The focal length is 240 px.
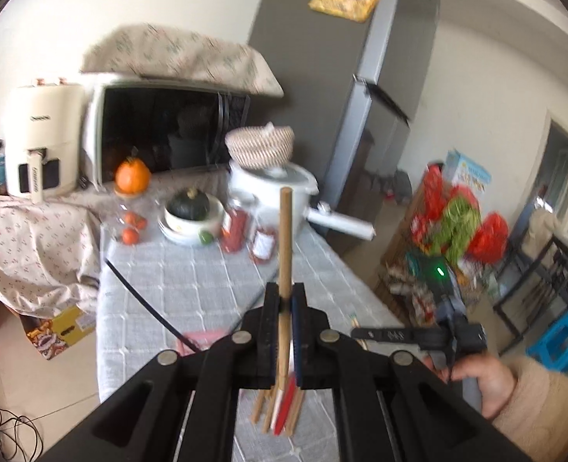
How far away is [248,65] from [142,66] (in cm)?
31.5

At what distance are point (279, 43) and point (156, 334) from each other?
98.1 centimetres

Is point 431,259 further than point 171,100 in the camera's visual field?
No

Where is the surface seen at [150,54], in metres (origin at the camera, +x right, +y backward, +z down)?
(-0.286, -0.348, -0.377)

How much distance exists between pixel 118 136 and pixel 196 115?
22.1 cm

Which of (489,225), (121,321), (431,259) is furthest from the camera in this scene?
(489,225)

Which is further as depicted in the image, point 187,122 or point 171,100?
point 187,122

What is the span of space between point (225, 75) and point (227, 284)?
525mm

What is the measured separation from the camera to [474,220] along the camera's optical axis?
1.436 ft

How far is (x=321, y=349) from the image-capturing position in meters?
0.075

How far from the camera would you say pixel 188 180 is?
687 millimetres

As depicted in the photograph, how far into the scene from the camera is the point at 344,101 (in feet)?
2.135

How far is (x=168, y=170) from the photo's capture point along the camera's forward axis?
59.0cm

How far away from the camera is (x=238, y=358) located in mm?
72

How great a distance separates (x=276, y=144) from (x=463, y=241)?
50.9 centimetres

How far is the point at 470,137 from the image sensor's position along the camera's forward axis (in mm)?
1910

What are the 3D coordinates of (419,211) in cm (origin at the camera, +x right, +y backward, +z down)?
(43.4, -67.9, -6.1)

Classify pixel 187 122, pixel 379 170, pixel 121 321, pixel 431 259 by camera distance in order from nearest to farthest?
pixel 431 259 → pixel 121 321 → pixel 187 122 → pixel 379 170

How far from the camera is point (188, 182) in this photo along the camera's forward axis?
27.06 inches

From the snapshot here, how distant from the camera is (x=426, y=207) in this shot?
2.072 feet

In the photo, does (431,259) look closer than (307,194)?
Yes

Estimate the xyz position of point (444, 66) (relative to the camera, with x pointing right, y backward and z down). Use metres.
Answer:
(1.857, -1.805, -1.903)

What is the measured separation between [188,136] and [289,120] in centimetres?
37.2
